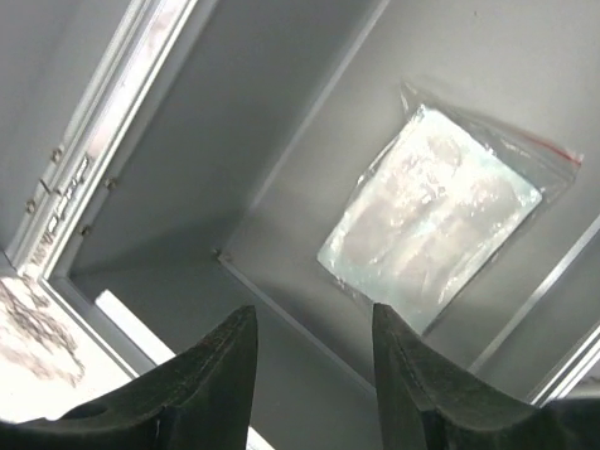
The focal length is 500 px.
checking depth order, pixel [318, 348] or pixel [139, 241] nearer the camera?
pixel [139, 241]
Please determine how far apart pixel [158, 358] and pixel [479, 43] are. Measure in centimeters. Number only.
19.8
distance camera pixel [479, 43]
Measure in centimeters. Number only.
23.3
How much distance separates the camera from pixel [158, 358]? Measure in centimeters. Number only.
17.4
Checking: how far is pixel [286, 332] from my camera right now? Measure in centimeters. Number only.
26.2
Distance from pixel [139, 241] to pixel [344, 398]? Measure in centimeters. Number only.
12.0
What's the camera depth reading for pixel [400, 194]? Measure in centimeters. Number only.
24.9
